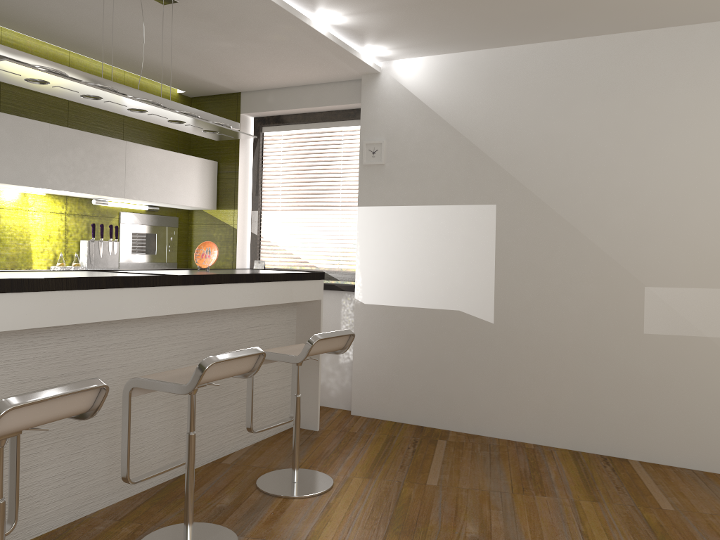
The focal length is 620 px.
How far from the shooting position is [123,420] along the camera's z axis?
8.36ft

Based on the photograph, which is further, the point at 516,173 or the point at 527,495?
the point at 516,173

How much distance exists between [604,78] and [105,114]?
3.69 metres

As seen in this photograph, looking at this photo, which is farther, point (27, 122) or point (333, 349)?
point (27, 122)

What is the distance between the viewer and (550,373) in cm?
424

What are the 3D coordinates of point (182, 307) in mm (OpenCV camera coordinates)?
(-899, 191, 3158)

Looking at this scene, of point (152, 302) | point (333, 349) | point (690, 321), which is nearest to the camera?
point (152, 302)

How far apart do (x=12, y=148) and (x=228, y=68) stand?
168 cm

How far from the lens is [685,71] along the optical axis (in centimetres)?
387

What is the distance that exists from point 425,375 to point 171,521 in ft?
7.39

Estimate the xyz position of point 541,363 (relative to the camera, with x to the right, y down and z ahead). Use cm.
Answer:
(124, 64, 427)

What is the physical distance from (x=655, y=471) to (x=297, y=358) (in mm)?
2356

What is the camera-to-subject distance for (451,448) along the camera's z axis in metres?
4.13

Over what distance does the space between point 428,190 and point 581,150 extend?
3.60ft

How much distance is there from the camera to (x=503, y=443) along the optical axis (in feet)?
14.1

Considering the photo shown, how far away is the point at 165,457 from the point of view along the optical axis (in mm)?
3381

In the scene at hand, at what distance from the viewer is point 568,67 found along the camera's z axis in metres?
4.18

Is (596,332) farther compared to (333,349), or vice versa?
(596,332)

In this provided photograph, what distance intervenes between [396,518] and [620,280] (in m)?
2.15

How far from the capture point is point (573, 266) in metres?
4.17

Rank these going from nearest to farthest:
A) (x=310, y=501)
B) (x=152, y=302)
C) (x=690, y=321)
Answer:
(x=152, y=302) < (x=310, y=501) < (x=690, y=321)

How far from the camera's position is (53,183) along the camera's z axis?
4140mm

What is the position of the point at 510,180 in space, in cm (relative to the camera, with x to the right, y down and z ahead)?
(105, -63, 435)
